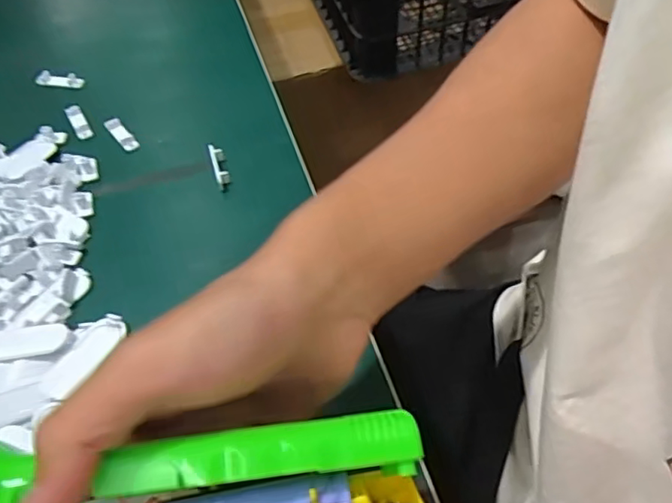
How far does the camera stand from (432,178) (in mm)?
238

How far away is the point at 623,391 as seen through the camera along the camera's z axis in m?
0.254

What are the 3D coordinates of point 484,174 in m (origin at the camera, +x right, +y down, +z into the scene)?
(0.064, -0.033, 0.247)

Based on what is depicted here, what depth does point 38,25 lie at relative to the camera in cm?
48.8

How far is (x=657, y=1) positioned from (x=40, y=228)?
33.4cm

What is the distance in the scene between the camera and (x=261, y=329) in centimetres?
18.5

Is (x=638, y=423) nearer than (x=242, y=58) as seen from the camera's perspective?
Yes

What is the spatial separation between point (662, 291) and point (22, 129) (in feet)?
1.350

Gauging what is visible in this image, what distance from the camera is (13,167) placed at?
37.9 cm

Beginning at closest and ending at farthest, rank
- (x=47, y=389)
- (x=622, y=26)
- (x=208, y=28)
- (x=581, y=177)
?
(x=622, y=26)
(x=581, y=177)
(x=47, y=389)
(x=208, y=28)

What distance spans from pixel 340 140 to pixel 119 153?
649 millimetres

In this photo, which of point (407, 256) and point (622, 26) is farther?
point (407, 256)

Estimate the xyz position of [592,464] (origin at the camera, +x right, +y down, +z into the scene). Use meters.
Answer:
(0.120, 0.099, 0.268)

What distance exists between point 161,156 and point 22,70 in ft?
0.525

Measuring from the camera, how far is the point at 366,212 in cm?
22.5

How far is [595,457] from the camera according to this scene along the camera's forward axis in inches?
10.51

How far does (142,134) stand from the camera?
16.03 inches

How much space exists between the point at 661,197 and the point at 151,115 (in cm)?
34.0

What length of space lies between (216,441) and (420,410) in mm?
264

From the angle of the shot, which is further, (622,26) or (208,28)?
(208,28)

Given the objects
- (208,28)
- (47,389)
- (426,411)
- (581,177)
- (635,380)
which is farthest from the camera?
(208,28)

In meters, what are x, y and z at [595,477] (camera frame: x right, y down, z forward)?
(0.122, 0.106, 0.270)

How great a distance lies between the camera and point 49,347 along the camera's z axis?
0.300 meters
